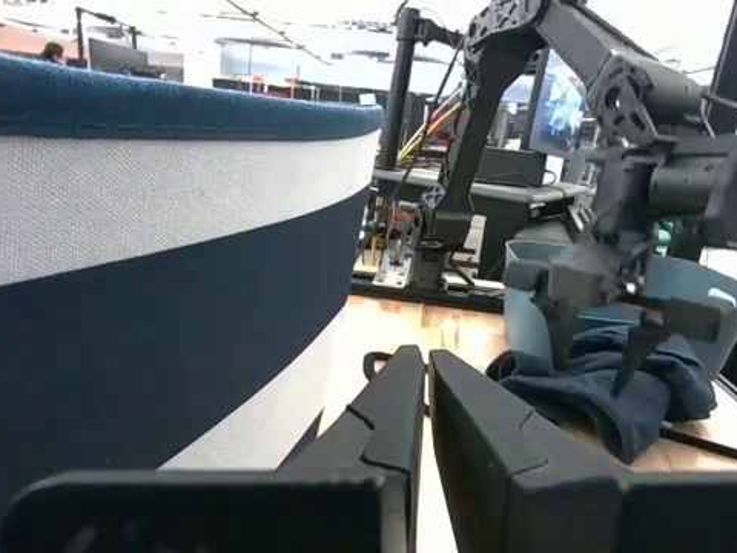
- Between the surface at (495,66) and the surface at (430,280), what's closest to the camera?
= surface at (495,66)
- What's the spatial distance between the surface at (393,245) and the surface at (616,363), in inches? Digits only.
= 16
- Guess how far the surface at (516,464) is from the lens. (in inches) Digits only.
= 2
